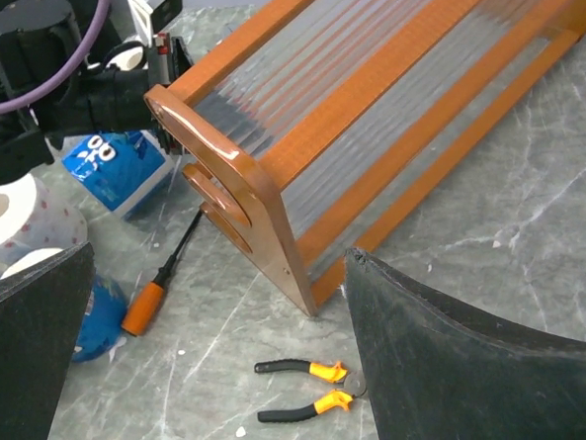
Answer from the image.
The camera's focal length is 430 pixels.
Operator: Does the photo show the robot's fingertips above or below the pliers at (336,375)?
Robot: In the photo, the robot's fingertips are above the pliers at (336,375).
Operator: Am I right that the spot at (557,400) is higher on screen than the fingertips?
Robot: No.
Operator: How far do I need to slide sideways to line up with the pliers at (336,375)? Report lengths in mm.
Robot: Approximately 110 mm to the right.
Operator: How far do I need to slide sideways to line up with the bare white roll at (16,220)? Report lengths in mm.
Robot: Approximately 244 mm to the left.
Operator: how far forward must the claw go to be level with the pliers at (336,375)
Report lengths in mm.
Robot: It's 61 mm.
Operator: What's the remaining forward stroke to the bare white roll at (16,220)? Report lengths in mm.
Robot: Looks like 218 mm.
